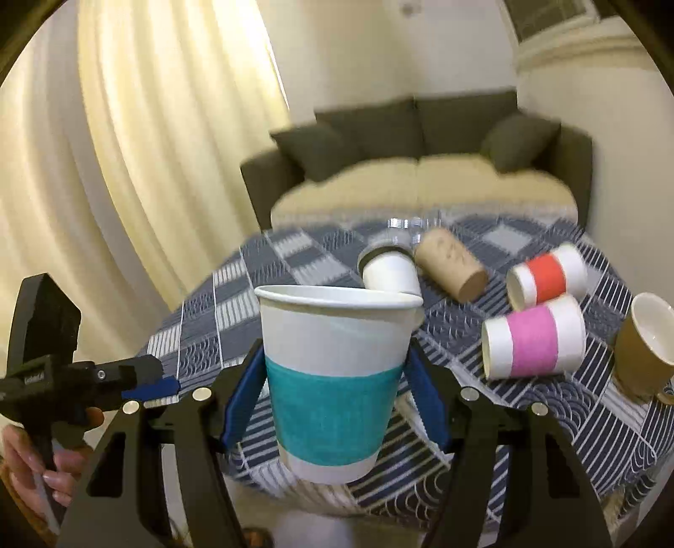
depth at point (292, 197) (cm): 98.0
less depth (point (446, 402) vs point (408, 86)): point (446, 402)
point (361, 321) depth from viewpoint (cm): 8.4
estimated depth of point (244, 222) (cm): 122.2
point (455, 149) depth value (cm): 104.0
3D dist point (361, 321) to point (408, 86) (cm): 149.0
straight-line distance point (292, 197) to point (244, 222) (cm): 37.9
depth reading for point (442, 251) (cm): 29.5
